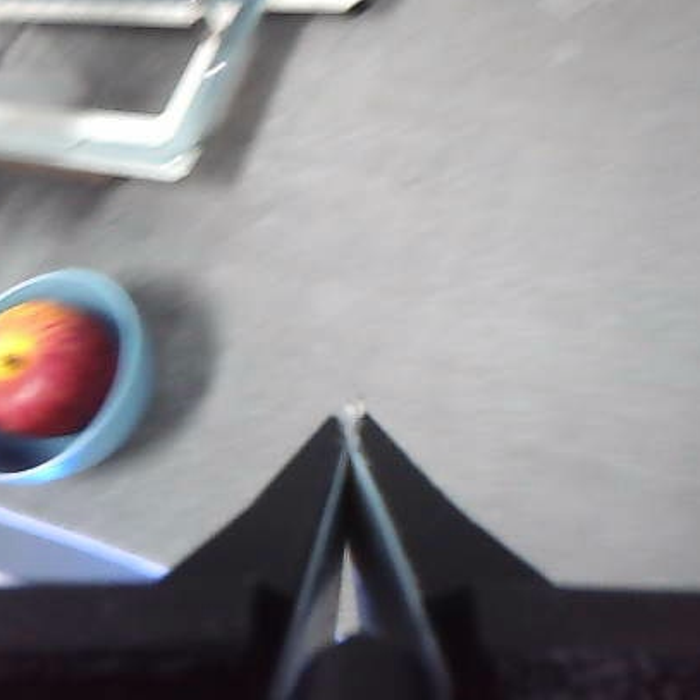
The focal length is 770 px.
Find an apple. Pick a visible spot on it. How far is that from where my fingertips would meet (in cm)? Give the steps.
Where the fingertips would meet: at (351, 434), depth ≈ 13.4 cm
Apple: at (42, 360), depth ≈ 40.6 cm
Ahead = object depth − fingertip depth = 40.6 − 13.4 = 27.2 cm
Right of the fingertips ≈ -16.2 cm
Down from the fingertips ≈ 1.4 cm
Straight-line distance = √(ahead² + right² + down²) = √(27.2² + (-16.2)² + 1.4²) = 31.7 cm
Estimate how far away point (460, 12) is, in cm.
52.7
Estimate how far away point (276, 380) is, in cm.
43.6
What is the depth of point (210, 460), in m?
0.425
